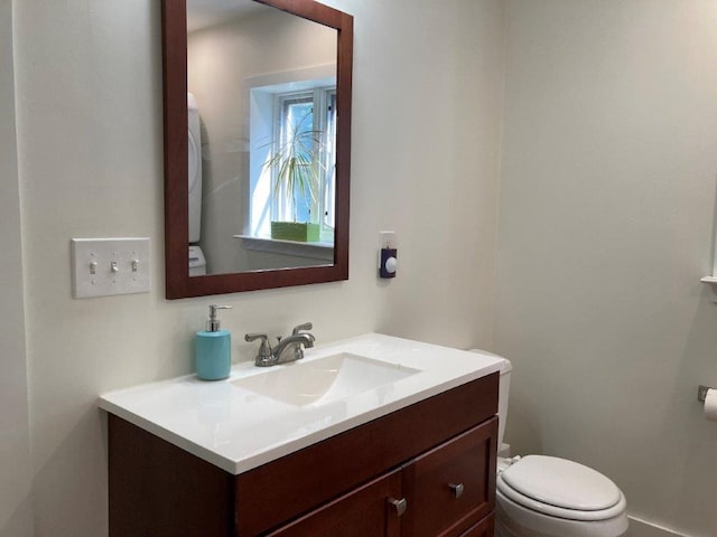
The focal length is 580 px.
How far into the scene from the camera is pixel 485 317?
2.45 metres

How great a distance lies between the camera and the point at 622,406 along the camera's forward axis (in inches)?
85.1

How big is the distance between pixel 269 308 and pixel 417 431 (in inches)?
20.4

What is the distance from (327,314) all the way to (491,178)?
1059 millimetres

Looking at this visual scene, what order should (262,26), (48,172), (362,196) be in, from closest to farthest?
(48,172), (262,26), (362,196)

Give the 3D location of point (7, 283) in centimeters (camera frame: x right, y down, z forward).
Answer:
(-64, 3, 106)

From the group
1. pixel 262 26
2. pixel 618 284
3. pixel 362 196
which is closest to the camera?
pixel 262 26

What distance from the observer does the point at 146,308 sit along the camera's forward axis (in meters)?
1.28

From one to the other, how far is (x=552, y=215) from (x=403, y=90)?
0.81 metres

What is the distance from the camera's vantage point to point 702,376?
6.50ft

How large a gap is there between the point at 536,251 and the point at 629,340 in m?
0.49

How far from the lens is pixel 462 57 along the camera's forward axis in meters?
2.17

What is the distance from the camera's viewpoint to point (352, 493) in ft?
3.74

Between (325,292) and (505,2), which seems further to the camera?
(505,2)

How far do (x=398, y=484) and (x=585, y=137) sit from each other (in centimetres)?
155

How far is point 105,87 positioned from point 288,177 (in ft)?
1.77

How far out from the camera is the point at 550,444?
2354mm

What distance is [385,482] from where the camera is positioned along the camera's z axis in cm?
122

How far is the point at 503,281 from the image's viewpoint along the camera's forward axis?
2.46 m

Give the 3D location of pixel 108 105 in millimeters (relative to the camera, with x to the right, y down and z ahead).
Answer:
(-518, -337, 1191)

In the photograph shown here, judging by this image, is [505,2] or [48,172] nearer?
[48,172]

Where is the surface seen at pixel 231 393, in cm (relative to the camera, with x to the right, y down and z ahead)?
(-28, 28, 127)

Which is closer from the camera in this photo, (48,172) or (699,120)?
(48,172)
